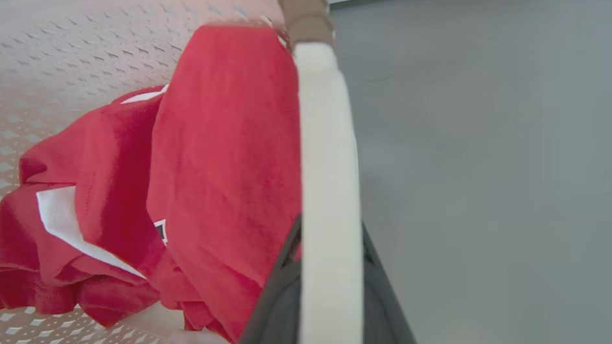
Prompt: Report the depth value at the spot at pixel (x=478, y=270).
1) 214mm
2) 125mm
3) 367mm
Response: 1) 214mm

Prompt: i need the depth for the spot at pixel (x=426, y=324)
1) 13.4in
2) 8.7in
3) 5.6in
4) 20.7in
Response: 2) 8.7in

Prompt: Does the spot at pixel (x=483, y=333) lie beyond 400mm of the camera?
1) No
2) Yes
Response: 1) No

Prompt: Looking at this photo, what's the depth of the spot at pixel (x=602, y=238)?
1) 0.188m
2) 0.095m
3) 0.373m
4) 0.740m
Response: 1) 0.188m

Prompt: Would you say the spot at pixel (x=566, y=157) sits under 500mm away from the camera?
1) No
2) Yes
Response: 2) Yes

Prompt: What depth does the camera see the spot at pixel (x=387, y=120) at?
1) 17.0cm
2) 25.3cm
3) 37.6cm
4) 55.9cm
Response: 2) 25.3cm

